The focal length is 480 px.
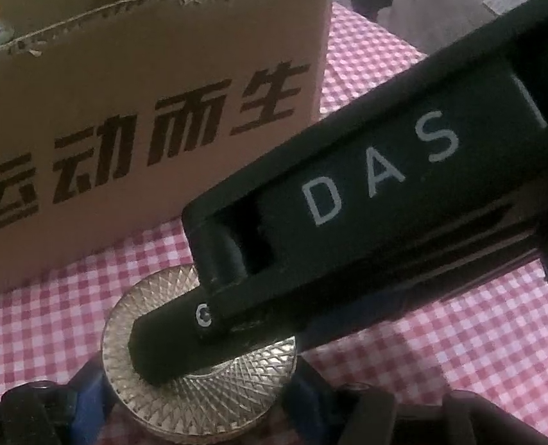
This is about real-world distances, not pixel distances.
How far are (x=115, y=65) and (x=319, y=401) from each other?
0.398ft

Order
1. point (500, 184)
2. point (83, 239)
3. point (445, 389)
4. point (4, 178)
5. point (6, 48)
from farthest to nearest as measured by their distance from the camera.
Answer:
point (83, 239) > point (445, 389) > point (4, 178) > point (6, 48) > point (500, 184)

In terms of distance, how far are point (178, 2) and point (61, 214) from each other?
9.5cm

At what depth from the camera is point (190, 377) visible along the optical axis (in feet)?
0.413

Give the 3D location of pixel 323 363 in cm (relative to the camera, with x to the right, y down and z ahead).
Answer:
(2.0, 5.4, 18.2)

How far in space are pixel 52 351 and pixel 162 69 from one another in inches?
4.69

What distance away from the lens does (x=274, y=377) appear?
0.413 feet

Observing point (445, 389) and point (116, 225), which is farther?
point (116, 225)

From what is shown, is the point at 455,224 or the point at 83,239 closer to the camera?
the point at 455,224

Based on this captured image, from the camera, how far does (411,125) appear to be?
0.052 meters

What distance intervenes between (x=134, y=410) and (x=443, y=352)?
0.127 m

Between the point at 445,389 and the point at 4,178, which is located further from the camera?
the point at 445,389

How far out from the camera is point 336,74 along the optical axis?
319 mm

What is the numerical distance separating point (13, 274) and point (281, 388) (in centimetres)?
13.2

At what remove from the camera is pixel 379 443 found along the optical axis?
80 millimetres

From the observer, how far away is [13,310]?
18.7cm

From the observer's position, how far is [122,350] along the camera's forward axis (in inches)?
5.10

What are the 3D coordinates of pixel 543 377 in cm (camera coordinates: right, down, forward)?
(11.9, 6.4, 17.7)

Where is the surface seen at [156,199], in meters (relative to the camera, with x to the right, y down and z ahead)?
(-0.051, -0.011, 0.208)

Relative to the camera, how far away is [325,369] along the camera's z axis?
18.0 cm

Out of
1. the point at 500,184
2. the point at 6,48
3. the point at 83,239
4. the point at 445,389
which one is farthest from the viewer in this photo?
the point at 83,239

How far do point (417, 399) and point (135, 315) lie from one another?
0.111 m

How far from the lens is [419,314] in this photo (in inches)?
7.79
